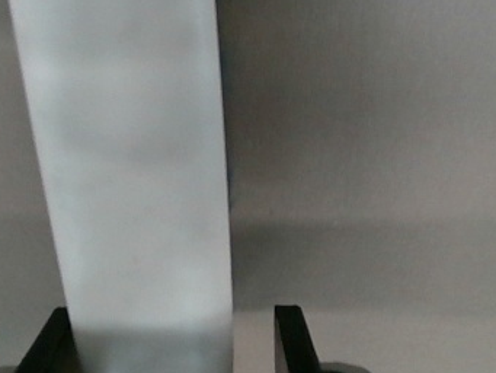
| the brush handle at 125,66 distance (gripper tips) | 8.9 cm |
